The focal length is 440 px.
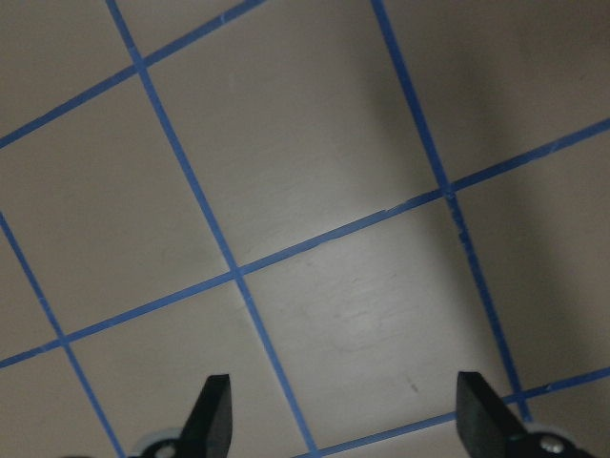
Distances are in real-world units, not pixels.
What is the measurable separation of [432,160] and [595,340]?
10.38 inches

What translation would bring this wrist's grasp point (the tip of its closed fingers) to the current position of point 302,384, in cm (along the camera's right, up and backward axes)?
(-1.8, -12.1, -35.5)

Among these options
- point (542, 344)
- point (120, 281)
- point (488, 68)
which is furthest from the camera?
point (120, 281)

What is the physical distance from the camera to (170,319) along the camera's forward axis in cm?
52.3

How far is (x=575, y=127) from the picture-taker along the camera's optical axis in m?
0.444

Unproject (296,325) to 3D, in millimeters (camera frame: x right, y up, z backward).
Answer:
(-12, -109, -509)

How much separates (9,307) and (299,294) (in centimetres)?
35.7

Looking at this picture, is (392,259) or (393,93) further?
(392,259)

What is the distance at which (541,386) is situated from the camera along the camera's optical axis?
48.9cm

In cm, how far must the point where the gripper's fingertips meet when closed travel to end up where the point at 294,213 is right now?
34.2

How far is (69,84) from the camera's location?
49.9cm

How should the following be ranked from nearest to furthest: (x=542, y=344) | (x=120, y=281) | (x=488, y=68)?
(x=488, y=68) → (x=542, y=344) → (x=120, y=281)

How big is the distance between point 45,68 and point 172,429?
1.453 feet

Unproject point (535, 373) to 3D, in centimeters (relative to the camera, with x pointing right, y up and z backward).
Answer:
(25.2, -15.8, -48.9)

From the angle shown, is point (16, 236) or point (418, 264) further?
point (16, 236)

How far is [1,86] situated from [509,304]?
2.045ft

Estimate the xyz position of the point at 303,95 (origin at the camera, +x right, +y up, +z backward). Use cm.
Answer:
(-0.4, 14.3, -46.8)

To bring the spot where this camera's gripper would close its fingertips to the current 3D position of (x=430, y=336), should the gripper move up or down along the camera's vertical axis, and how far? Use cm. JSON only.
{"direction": "down", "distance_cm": 6.1}

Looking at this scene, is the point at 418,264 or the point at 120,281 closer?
the point at 418,264

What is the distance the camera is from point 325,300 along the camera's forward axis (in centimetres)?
50.1

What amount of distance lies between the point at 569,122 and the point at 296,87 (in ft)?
0.915

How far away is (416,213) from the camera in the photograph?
47.6 cm

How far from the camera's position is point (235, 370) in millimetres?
525

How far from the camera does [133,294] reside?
0.521 metres

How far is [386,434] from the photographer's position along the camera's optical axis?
514mm

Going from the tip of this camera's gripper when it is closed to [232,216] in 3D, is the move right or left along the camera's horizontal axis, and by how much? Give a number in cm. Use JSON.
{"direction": "left", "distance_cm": 9.8}

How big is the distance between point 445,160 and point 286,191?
0.565 ft
